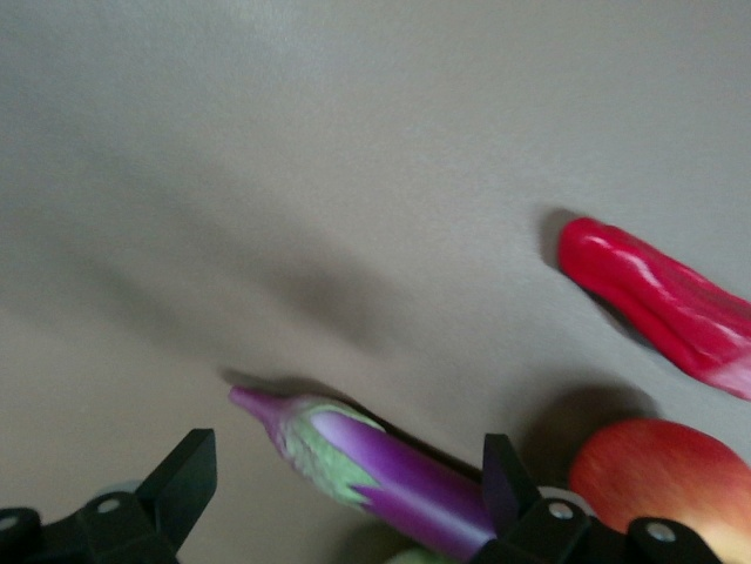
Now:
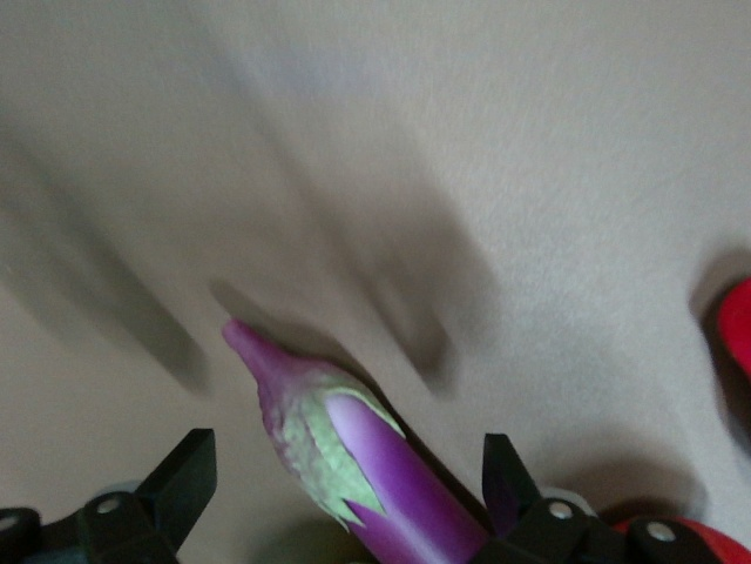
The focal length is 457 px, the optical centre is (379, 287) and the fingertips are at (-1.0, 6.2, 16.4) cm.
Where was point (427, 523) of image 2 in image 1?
[419, 485]
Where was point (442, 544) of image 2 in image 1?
[437, 498]
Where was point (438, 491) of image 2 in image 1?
[420, 460]
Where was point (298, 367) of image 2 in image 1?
[285, 403]
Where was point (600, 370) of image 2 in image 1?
[507, 329]
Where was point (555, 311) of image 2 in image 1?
[453, 301]
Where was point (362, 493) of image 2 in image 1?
[357, 476]
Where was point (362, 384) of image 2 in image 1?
[336, 401]
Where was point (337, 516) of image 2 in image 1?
[351, 502]
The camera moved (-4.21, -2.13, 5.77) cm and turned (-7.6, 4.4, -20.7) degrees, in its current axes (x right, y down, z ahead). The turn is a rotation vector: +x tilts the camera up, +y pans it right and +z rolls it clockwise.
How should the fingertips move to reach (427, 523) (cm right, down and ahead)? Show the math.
In image 1: (419, 485)
Lens distortion: small
Corrected for the turn = (419, 485) rotated by (7.6, -4.4, 20.7) degrees = (325, 413)
Disparity in y = 413 - 523 = -110 px
Pixels from centre = 413 - 287 = 126 px
Depth = (focal length * move down - pixels from centre * move ahead) / disparity = (457 * (-2.13) - 126 * 5.77) / (-110) = (-973.41 - 727.02) / (-110) = -1700.43 / (-110) = 15.5 cm
Right of the camera = (x - centre x) * depth / focal length = (427 - 379) * 15.5 / 457 = 1.6 cm
Down from the camera = (y - centre y) * depth / focal length = (523 - 287) * 15.5 / 457 = 8.0 cm
Offset = (right, down, depth) - fingertips = (1.6, 8.0, 15.5) - (-1.0, 6.2, 16.4) = (2.6, 1.8, -0.9) cm
Would closing now pinch that exact spot? no
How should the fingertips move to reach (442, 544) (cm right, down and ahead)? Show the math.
In image 1: (437, 498)
Lens distortion: small
Corrected for the turn = (437, 498) rotated by (7.6, -4.4, 20.7) degrees = (337, 430)
Disparity in y = 430 - 544 = -114 px
Pixels from centre = 430 - 287 = 143 px
Depth = (focal length * move down - pixels from centre * move ahead) / disparity = (457 * (-2.13) - 143 * 5.77) / (-114) = (-973.41 - 825.11) / (-114) = -1798.52 / (-114) = 15.8 cm
Right of the camera = (x - centre x) * depth / focal length = (442 - 379) * 15.8 / 457 = 2.2 cm
Down from the camera = (y - centre y) * depth / focal length = (544 - 287) * 15.8 / 457 = 8.9 cm
Offset = (right, down, depth) - fingertips = (2.2, 8.9, 15.8) - (-1.0, 6.2, 16.4) = (3.2, 2.7, -0.6) cm
Would closing now pinch that exact spot? no
